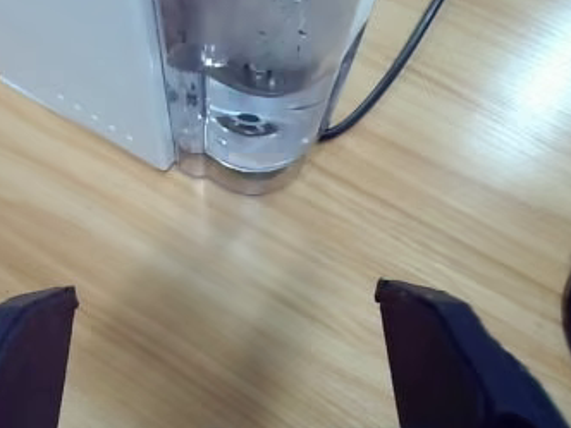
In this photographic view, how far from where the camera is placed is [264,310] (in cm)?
27.7

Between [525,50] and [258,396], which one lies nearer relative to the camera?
[258,396]

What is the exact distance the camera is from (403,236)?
1.009 ft

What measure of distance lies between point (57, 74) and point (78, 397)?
0.17 metres

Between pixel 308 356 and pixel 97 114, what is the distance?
17.7cm

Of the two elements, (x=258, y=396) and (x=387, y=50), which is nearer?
(x=258, y=396)

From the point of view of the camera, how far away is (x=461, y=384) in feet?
0.29

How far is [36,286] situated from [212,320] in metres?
0.10

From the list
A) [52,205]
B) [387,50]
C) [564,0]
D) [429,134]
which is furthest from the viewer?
[564,0]

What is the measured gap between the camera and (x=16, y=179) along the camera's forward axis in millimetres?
291

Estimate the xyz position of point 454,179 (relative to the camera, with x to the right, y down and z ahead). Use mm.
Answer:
(99, -18, 328)

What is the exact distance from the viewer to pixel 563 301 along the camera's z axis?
302 millimetres

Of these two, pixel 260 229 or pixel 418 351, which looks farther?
pixel 260 229

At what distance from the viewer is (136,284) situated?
273 millimetres

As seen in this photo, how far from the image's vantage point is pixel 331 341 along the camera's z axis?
10.78 inches

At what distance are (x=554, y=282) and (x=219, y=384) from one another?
0.644 ft

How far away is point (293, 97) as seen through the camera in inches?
9.36

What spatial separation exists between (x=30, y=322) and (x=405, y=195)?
25.9 cm

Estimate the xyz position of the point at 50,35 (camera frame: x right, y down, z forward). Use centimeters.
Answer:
(-11.0, -8.4, 24.7)

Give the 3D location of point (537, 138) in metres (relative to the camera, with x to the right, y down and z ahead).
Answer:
(0.151, -0.043, 0.348)

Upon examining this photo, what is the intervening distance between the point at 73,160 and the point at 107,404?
0.481ft

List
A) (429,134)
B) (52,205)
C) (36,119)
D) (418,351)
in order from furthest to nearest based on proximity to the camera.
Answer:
(429,134) → (36,119) → (52,205) → (418,351)

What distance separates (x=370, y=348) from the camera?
0.902 feet
